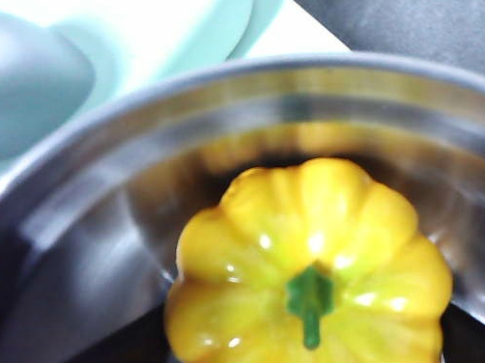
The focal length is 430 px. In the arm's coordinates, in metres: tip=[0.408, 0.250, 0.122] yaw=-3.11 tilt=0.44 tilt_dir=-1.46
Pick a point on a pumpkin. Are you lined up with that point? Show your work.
Pumpkin: at (308, 299)
Going straight down, the gripper lands at: (307, 317)
Error right in the picture ≈ 0.001 m
Error up in the picture ≈ 0.009 m
Picture right, in the arm's axes = (cos(yaw), sin(yaw)) = (cos(-3.11), sin(-3.11)) = (-1.000, -0.032)
Picture up, in the arm's axes = (-sin(yaw), cos(yaw)) = (0.032, -1.000)
Move = error right · picture right + error up · picture up = 0.001 · (-1.000, -0.032) + 0.009 · (0.032, -1.000) = (-0.001, -0.009) m
New position = tip + move = (0.408, 0.250) + (-0.001, -0.009) = (0.407, 0.241) m
Distance to move = √((-0.001)² + (-0.009)²) = 0.009 m
Lined up (within 0.02 m)? 0.009 < 0.02, so yes
